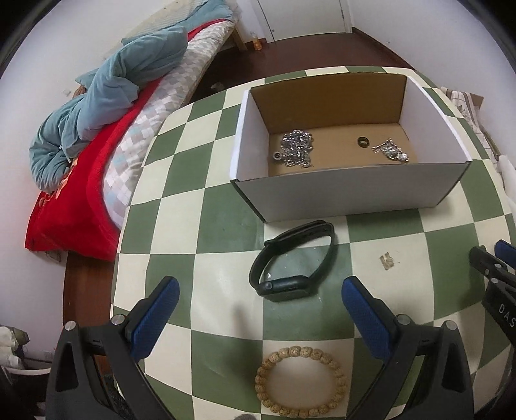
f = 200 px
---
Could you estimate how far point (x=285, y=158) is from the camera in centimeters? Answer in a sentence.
The estimated depth of point (x=285, y=158) from the camera is 20.3 cm.
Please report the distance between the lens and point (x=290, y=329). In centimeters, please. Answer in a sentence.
The photo places point (x=290, y=329) at a depth of 14.2 cm.
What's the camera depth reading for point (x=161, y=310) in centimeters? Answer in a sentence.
Measured from the camera, point (x=161, y=310) is 8.1 cm away.
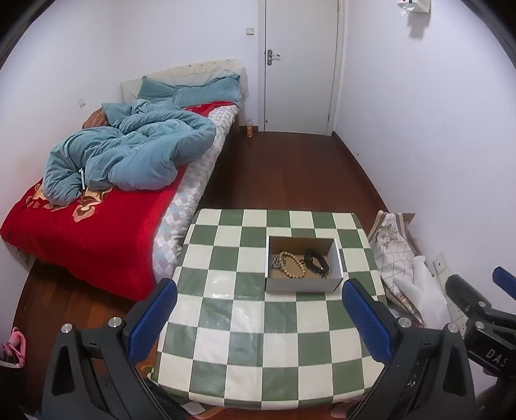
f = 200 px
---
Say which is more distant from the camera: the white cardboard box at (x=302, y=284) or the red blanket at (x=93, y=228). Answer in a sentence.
Checking the white cardboard box at (x=302, y=284) against the red blanket at (x=93, y=228), the farther from the camera turns out to be the red blanket.
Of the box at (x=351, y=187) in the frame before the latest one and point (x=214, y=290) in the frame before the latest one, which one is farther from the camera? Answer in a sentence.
Measured from the camera, the farther of point (x=214, y=290) in the frame before the latest one and the box at (x=351, y=187) in the frame before the latest one is point (x=214, y=290) in the frame before the latest one.
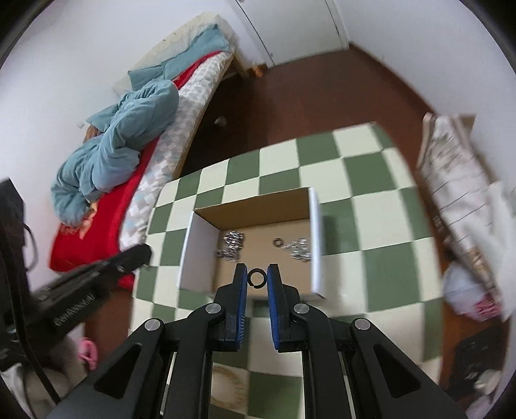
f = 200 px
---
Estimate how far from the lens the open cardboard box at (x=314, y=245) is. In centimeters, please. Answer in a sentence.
The open cardboard box at (x=314, y=245) appears at a camera distance of 18.6 cm.
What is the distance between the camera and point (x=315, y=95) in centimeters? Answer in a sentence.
The depth at point (x=315, y=95) is 112.4 cm.
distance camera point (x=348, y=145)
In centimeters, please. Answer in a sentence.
Point (x=348, y=145) appears at a camera distance of 30.5 cm.
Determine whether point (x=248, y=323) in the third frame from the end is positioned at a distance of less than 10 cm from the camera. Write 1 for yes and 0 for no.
0
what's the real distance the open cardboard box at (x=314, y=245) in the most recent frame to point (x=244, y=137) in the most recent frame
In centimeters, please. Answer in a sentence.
As the crow flies, the open cardboard box at (x=314, y=245) in the most recent frame to point (x=244, y=137) in the most recent frame is 116.2 cm.
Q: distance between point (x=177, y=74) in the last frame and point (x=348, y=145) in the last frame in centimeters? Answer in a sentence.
The vector from point (x=177, y=74) in the last frame to point (x=348, y=145) in the last frame has a length of 181.4 cm.
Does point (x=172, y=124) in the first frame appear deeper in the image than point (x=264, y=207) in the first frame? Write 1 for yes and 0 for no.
1
